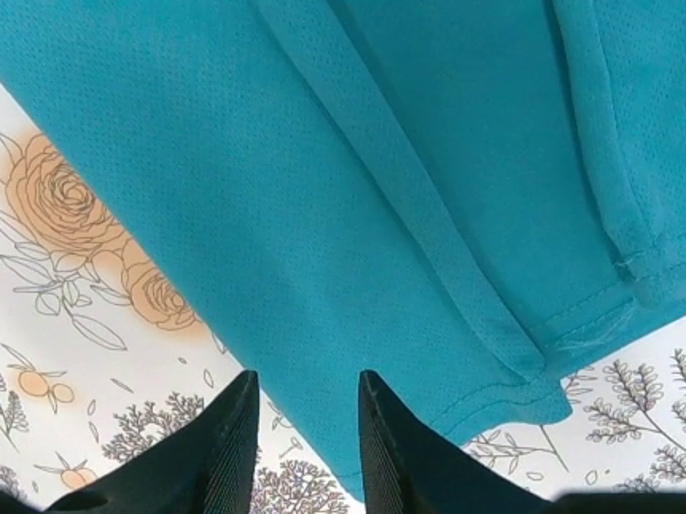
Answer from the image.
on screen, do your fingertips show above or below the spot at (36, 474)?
Above.
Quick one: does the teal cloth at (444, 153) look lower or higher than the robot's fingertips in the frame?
Higher.
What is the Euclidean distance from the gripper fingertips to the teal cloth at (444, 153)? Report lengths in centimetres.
About 7.4 cm.
